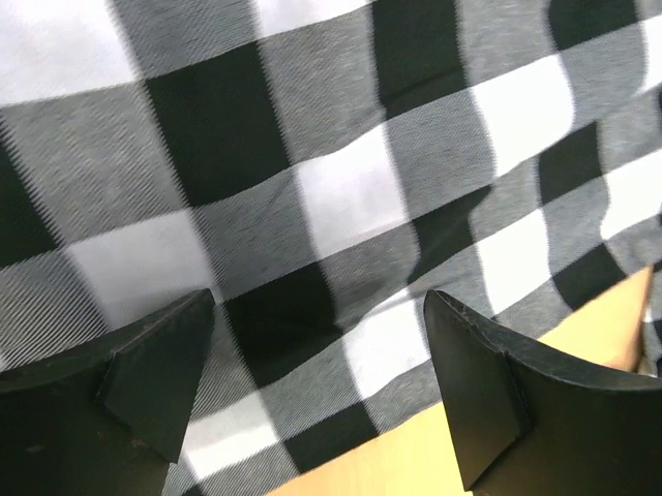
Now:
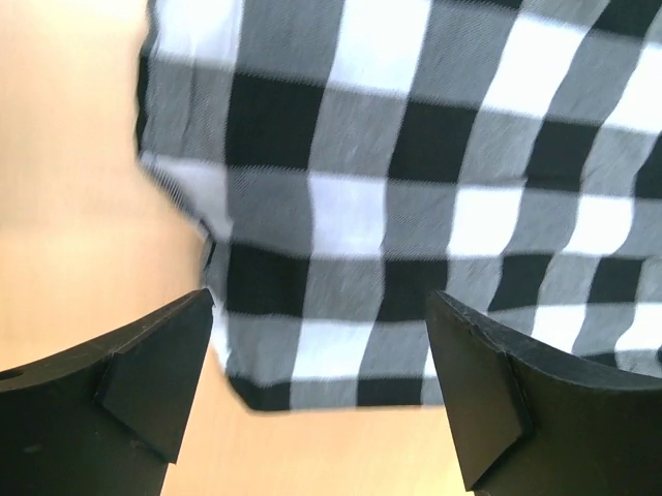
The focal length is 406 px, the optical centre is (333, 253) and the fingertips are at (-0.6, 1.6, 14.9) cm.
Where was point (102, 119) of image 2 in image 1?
out of view
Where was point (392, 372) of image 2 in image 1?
[319, 414]
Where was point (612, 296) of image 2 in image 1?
[571, 181]
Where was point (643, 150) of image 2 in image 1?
out of view
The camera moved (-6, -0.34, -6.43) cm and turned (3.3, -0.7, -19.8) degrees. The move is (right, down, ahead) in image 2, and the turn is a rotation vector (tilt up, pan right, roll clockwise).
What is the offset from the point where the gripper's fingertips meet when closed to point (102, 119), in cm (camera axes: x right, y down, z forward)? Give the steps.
In image 1: out of view, so can't triangulate
Estimated depth: about 16.0 cm
Right of the camera: about -9.2 cm
Down from the camera: about -5.4 cm
From the fingertips = (right, down, depth) - fingertips = (-9.2, -5.4, 16.0) - (-0.6, 1.6, 14.9) = (-8.6, -7.0, 1.1) cm
Would the fingertips close on that exact spot? no
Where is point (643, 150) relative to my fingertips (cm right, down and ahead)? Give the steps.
In image 1: out of view, so can't triangulate
Estimated depth: about 21.4 cm
Right of the camera: about 16.6 cm
Down from the camera: about -5.5 cm
From the fingertips = (right, down, depth) - fingertips = (16.6, -5.5, 21.4) - (-0.6, 1.6, 14.9) = (17.2, -7.1, 6.5) cm
Would the fingertips close on that exact spot? no
